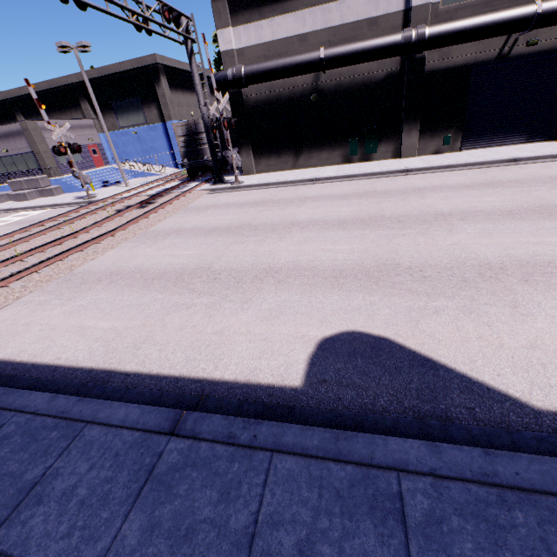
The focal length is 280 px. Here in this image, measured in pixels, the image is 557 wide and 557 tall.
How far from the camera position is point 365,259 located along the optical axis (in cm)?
714

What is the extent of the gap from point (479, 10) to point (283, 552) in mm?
22594

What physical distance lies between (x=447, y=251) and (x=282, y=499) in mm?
6586

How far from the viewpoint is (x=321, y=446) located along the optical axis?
9.68 feet

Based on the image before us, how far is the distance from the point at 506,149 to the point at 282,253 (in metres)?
16.9

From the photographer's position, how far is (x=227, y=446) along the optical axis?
10.2 ft

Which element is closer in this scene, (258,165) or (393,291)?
(393,291)

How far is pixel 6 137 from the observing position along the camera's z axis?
2700cm

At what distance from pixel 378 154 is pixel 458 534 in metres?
20.1

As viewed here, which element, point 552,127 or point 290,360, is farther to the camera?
point 552,127

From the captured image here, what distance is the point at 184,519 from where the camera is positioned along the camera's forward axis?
2.57 metres

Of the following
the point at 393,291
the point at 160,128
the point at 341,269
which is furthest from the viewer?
the point at 160,128

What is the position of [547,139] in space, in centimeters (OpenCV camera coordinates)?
(1600, -825, 1655)

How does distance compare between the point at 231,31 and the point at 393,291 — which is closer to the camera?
the point at 393,291

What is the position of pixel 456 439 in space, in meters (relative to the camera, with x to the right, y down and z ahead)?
(1.95, 1.76, 3.04)

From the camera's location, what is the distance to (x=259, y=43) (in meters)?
17.0

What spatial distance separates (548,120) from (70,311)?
977 inches

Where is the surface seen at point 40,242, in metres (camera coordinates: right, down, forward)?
(-10.76, -1.63, 12.59)

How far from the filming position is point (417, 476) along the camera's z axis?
2.62 metres

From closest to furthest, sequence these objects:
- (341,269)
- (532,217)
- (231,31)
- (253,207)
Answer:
(341,269)
(532,217)
(253,207)
(231,31)

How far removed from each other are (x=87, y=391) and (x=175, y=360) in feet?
4.41

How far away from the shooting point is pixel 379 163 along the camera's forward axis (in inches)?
705

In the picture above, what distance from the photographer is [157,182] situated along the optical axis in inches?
973
